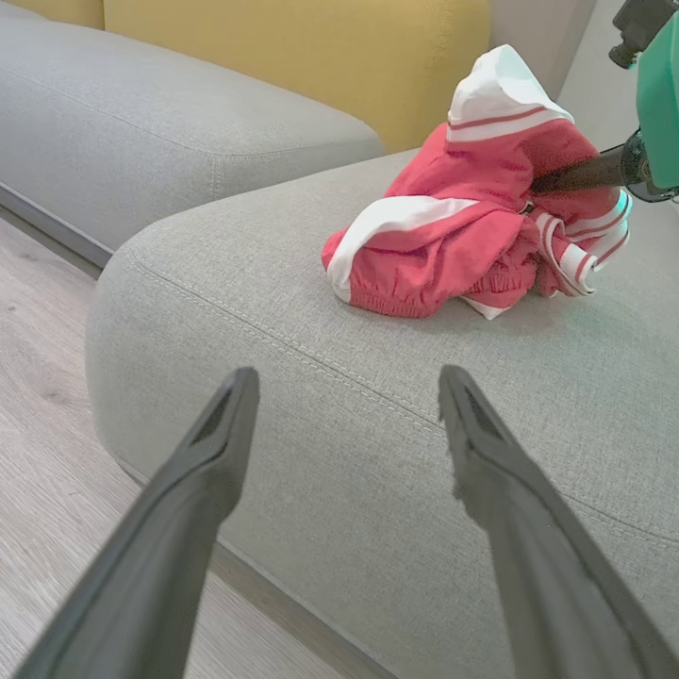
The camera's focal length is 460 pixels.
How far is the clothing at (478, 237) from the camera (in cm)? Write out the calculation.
True span ≈ 17.2 cm
Edge pixels: (413, 317), (574, 123)
Span in the image = √((574 − 413)² + (317 − 123)²) = 252 px
Depth = focal length × true span ÷ span in the image = 460 × 17.2 ÷ 252 = 31.4 cm
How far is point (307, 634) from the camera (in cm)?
47.0
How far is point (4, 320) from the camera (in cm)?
74.1
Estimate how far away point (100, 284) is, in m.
0.412
